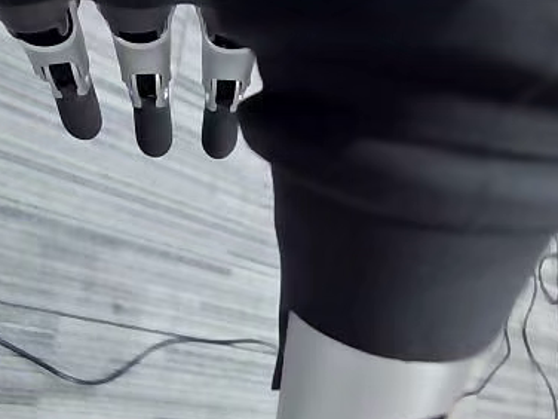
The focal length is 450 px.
How far is the spot at (269, 64) from where the picture was taken, in m?
about 0.064 m
Of the spot at (345, 278) and the spot at (43, 121), which has the smaller depth?
the spot at (345, 278)
the depth at the spot at (511, 39), in m?
about 0.050 m
What's the camera depth reading for the spot at (391, 314), in m?
about 0.074 m
Checking: how far is the spot at (242, 257) from my camera right now, in m?
about 0.692 m
